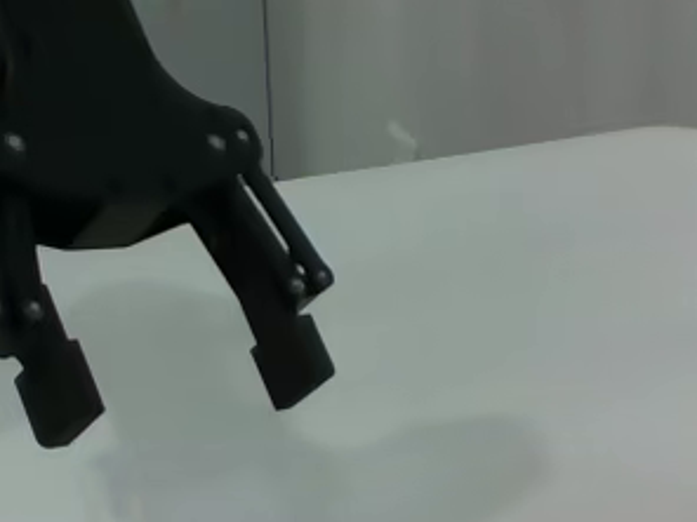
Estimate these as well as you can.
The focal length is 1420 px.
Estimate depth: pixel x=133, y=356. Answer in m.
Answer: 0.611m.
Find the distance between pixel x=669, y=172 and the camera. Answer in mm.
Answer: 803mm.
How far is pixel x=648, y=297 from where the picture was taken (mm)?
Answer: 669mm.
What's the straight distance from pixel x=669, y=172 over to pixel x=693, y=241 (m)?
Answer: 0.087m.
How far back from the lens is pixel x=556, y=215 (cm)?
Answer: 74.9cm.
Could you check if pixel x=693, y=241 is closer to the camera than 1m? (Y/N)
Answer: Y.
